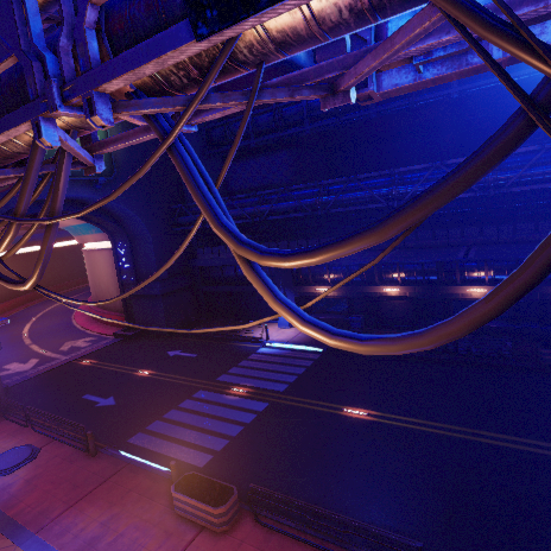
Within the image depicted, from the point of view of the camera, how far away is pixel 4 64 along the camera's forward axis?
4626 millimetres

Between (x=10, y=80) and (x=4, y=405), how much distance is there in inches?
815

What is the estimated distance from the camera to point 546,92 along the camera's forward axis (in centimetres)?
258

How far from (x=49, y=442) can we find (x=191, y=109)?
1919 cm

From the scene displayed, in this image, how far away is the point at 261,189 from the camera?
32884mm

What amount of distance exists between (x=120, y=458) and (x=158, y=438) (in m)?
1.86

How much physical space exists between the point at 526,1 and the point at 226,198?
26.5m

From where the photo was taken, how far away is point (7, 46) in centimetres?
444

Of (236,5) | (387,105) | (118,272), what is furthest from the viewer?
(118,272)

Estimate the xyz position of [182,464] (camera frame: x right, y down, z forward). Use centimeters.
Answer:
(-371, 745, 1525)

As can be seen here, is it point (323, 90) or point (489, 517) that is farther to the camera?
point (489, 517)

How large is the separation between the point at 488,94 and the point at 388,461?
3872cm

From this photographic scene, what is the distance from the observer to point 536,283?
3.06 m

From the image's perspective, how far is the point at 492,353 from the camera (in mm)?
20427

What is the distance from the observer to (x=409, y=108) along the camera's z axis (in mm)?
26186

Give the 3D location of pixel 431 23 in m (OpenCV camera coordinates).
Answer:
(1.19, -1.94, 2.87)

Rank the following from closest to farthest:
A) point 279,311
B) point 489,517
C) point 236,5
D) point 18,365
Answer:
1. point 236,5
2. point 279,311
3. point 489,517
4. point 18,365

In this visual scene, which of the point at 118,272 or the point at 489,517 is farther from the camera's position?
the point at 118,272

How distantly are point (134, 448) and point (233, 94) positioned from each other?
16.7 meters

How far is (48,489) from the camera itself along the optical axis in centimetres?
1441

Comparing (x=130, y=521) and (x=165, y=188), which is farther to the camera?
(x=165, y=188)

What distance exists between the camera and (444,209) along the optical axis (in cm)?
2318

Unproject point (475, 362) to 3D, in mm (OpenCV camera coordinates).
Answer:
(10454, 4523, 20501)
